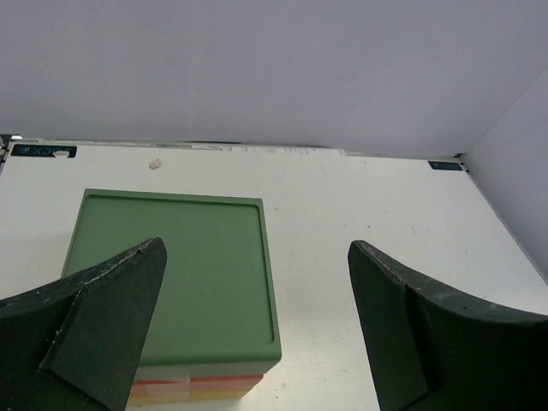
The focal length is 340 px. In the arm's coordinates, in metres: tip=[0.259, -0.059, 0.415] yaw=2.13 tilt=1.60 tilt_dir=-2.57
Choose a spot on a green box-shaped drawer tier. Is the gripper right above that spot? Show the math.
Green box-shaped drawer tier: at (211, 344)
Spot straight below the gripper: (208, 368)
Gap right in the picture ≈ 0.000 m
Gap up in the picture ≈ 0.017 m
Picture right, in the arm's axes = (cos(yaw), sin(yaw)) = (cos(2.13), sin(2.13)) = (-0.531, 0.848)
Picture up, in the arm's axes = (-sin(yaw), cos(yaw)) = (-0.848, -0.531)
Move = gap right × picture right + gap up × picture up = 0.000 × (-0.531, 0.848) + 0.017 × (-0.848, -0.531) = (-0.014, -0.009) m
Goal = tip + move = (0.259, -0.059) + (-0.014, -0.009) = (0.245, -0.068) m
Length of the move = √((-0.014)² + (-0.009)²) = 0.017 m
Lined up (within 0.02 m)? 0.017 < 0.02, so yes
